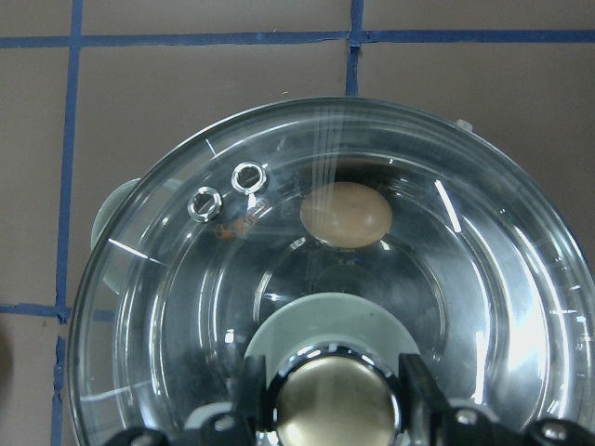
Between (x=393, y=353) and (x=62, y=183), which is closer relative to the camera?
(x=393, y=353)

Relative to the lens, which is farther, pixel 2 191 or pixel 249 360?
pixel 2 191

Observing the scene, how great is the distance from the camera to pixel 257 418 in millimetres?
119

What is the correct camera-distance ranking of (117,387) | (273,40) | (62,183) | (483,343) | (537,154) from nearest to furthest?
(117,387) → (483,343) → (537,154) → (273,40) → (62,183)

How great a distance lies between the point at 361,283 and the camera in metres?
0.301

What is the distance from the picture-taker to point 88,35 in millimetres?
375

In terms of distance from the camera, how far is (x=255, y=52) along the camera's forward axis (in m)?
0.355

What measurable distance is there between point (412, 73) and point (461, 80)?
3.8 centimetres

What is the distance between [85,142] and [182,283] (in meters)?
0.204

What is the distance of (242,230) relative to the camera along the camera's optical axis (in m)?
0.269

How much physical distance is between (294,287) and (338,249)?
4.2cm

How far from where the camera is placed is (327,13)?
1.139 ft

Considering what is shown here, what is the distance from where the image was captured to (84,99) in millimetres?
374

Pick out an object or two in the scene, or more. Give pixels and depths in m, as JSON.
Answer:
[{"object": "beige-gold knob", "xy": [334, 404], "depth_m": 0.136}]

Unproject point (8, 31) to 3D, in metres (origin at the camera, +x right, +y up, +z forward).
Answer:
(-0.267, 0.171, 0.386)

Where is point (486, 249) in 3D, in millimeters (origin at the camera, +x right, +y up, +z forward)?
(103, -17, 241)

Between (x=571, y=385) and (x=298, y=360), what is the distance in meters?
0.137

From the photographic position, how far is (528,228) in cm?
20.6
